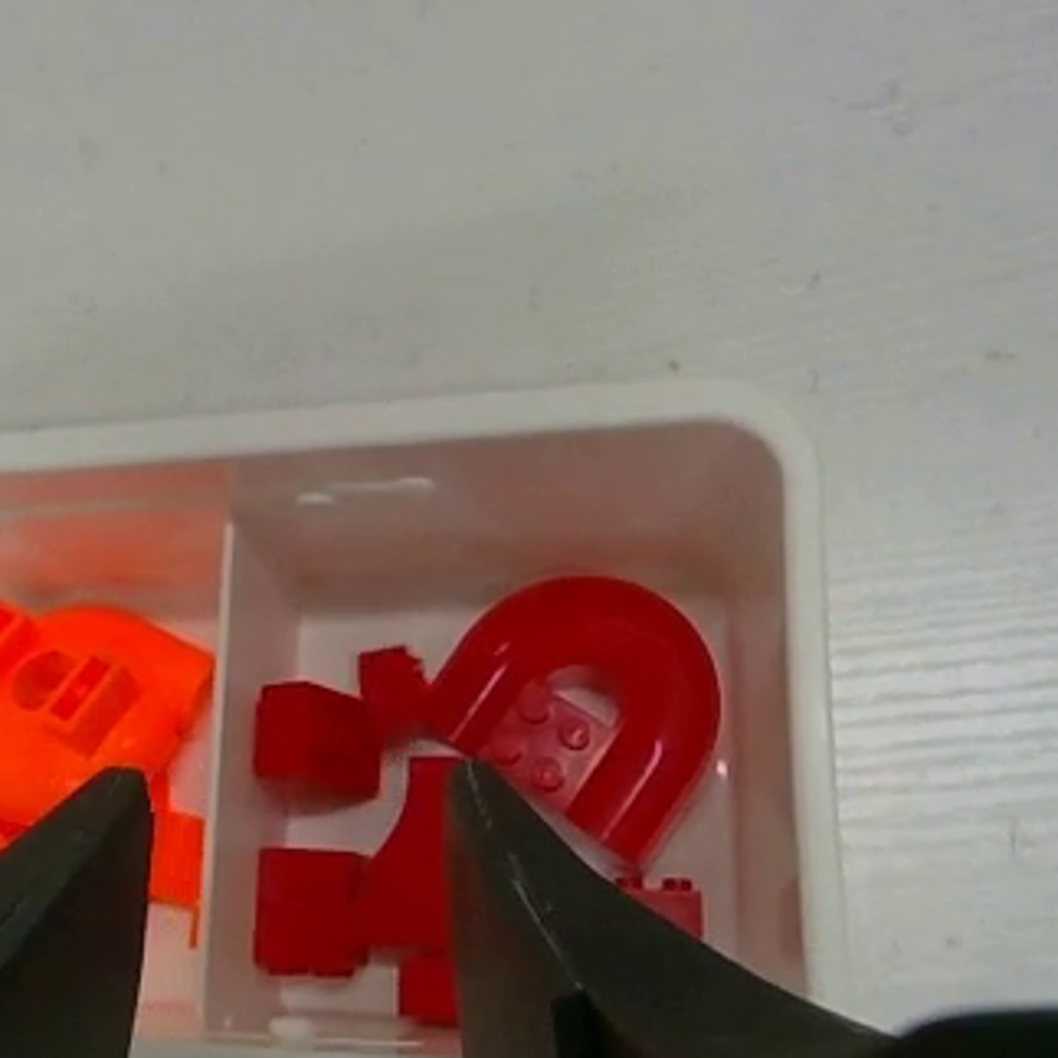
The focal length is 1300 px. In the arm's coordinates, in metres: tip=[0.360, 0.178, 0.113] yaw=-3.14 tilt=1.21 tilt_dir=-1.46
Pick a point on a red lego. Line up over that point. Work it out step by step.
Red lego: pixel (309, 935)
Going straight down, the gripper lands at: (458, 887)
Error right in the picture ≈ -0.022 m
Error up in the picture ≈ -0.010 m
Picture right, in the arm's axes = (cos(yaw), sin(yaw)) = (cos(-3.14), sin(-3.14)) = (-1.000, -0.002)
Picture up, in the arm's axes = (-sin(yaw), cos(yaw)) = (0.002, -1.000)
Move = error right × picture right + error up × picture up = -0.022 × (-1.000, -0.002) + (-0.010) × (0.002, -1.000) = (0.022, 0.010) m
Goal = tip + move = (0.360, 0.178) + (0.022, 0.010) = (0.382, 0.188) m
Distance to move = √(0.022² + 0.010²) = 0.024 m
Lined up already (within 0.02 m)? 0.024 ≥ 0.02, so no
